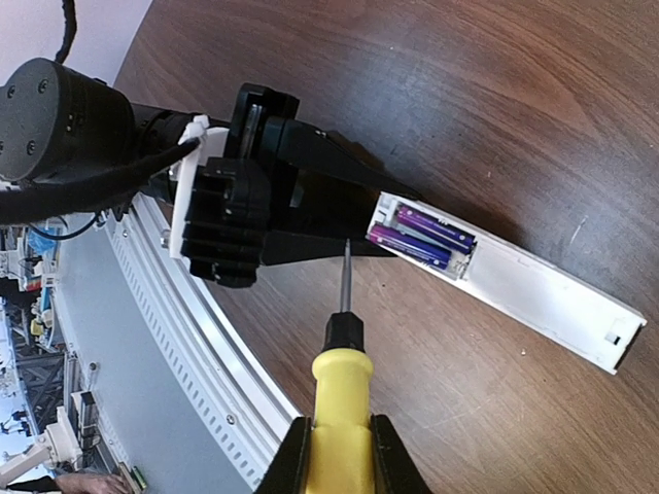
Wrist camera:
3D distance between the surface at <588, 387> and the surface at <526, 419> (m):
0.040
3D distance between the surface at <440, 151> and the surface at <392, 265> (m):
0.073
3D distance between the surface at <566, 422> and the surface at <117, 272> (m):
0.522
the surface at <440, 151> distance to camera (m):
0.191
